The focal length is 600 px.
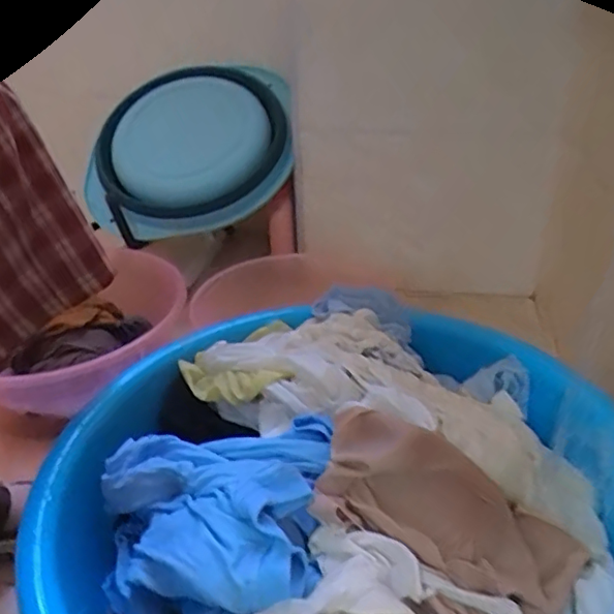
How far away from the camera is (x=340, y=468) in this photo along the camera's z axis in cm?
44.4

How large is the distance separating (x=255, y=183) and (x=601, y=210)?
0.52 meters

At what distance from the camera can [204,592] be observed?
374 millimetres

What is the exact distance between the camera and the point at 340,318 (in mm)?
626

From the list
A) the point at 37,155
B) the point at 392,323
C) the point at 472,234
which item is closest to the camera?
the point at 37,155

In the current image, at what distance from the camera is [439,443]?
448mm

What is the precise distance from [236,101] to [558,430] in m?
0.77

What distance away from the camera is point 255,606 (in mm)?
363

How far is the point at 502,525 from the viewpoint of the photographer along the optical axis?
437mm

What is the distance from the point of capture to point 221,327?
650mm

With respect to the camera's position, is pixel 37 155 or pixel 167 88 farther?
pixel 167 88

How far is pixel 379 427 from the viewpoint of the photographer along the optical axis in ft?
1.46

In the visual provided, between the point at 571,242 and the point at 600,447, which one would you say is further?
the point at 571,242

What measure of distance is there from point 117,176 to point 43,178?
0.53 m

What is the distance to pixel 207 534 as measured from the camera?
1.300 feet

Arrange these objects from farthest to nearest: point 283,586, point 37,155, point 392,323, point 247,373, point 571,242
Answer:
point 571,242, point 392,323, point 247,373, point 37,155, point 283,586

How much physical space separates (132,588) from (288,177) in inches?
28.01

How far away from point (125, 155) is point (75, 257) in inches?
21.19

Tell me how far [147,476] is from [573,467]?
0.37m

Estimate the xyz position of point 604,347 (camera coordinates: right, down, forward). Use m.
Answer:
(0.441, 0.061, 0.887)

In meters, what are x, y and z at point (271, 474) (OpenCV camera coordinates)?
(-0.026, 0.120, 0.428)

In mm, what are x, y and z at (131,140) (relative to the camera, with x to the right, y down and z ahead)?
(-305, -291, 1041)

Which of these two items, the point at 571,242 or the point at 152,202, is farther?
the point at 152,202
